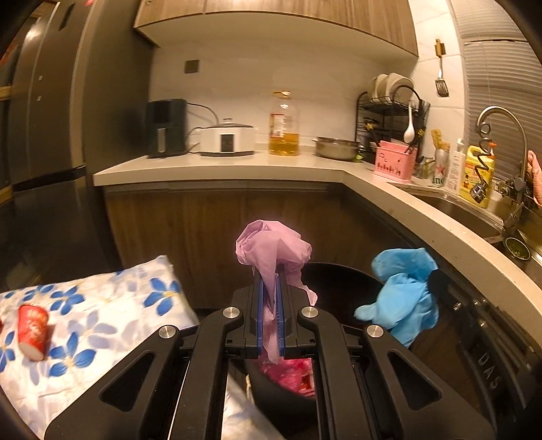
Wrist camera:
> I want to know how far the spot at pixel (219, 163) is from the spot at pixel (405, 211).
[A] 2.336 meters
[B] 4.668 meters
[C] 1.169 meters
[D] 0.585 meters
D
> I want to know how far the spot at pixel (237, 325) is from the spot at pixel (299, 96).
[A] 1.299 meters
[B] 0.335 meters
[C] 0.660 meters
A
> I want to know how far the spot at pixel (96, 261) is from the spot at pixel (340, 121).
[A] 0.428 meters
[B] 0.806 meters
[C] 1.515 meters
C
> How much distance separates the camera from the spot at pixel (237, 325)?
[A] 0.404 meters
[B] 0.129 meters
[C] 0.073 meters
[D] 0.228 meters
C
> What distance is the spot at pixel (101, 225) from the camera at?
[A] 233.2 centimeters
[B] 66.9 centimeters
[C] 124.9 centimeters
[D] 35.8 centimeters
B
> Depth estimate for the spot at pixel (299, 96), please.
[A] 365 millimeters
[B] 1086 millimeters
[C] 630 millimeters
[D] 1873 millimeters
B
